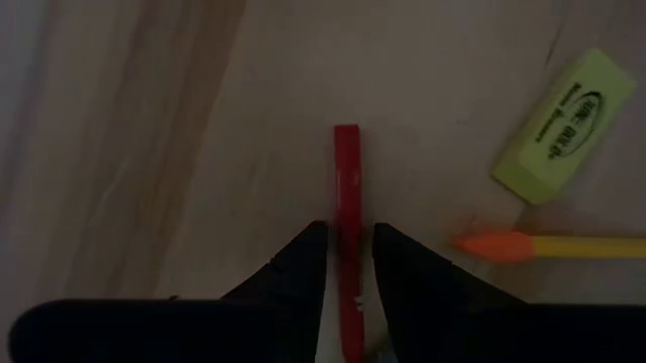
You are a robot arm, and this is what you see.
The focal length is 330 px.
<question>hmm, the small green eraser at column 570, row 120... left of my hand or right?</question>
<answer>Easy: right.</answer>
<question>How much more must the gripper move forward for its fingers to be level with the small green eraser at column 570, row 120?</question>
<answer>About 0.3 inches.</answer>
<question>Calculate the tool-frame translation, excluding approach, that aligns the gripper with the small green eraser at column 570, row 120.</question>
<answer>You'd move 2.7 inches right and 1.5 inches up.</answer>
